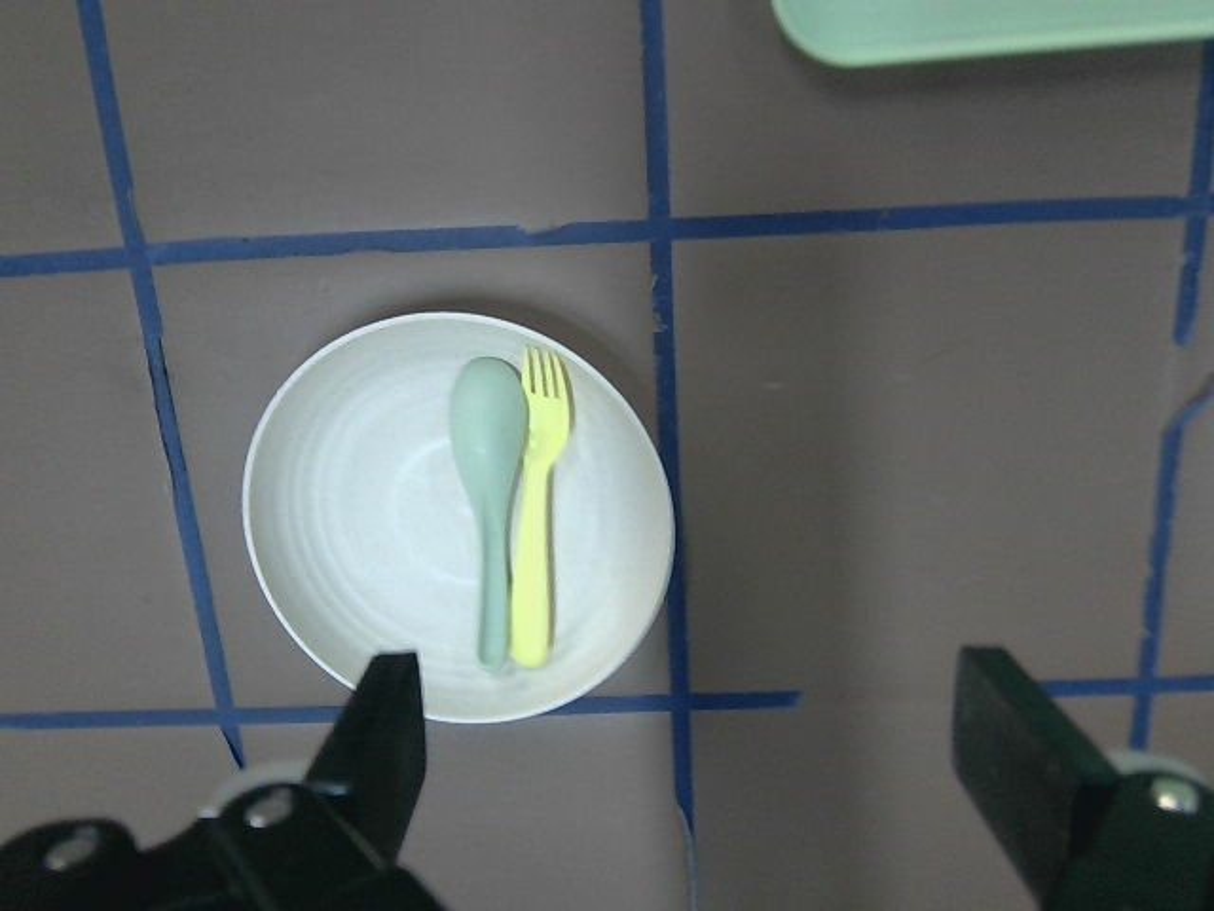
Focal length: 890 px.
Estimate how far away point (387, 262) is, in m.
0.404
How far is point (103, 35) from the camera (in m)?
0.377
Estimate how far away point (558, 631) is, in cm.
44.6
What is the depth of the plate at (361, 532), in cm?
41.7
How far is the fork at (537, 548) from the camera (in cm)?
44.6
